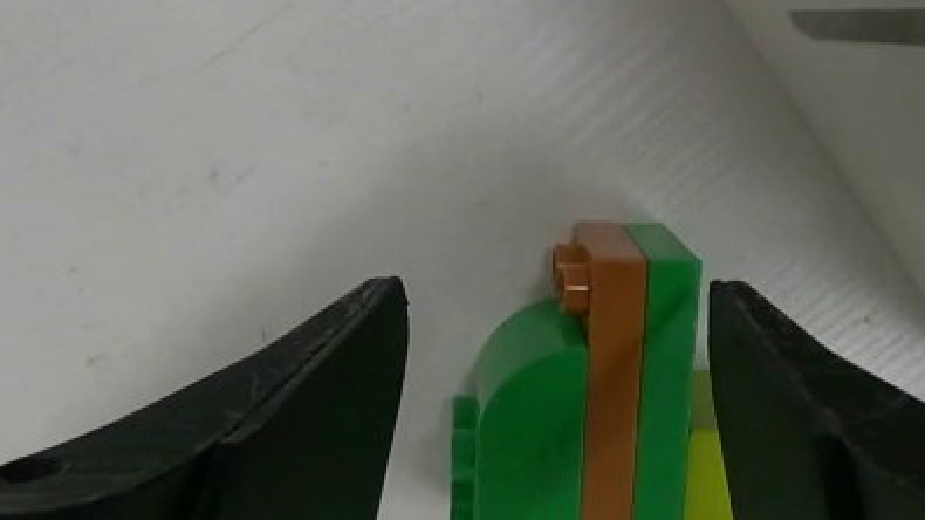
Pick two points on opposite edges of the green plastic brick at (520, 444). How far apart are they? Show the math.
True size ≈ 1.9 cm
Opposite edges: (477, 444), (582, 446)
Size in pixels = sqrt((582 - 477)^2 + (446 - 444)^2) = 105 px
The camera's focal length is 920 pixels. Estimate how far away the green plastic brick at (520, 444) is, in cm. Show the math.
Distance = focal length * true size / size in pixels = 920 * 1.9 / 105 = 16.6 cm
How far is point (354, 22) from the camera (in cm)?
17.7
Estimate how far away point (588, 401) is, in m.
0.163
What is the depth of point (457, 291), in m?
0.189
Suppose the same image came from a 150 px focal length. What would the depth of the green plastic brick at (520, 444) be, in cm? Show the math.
Distance = focal length * true size / size in pixels = 150 * 1.9 / 105 = 2.7 cm
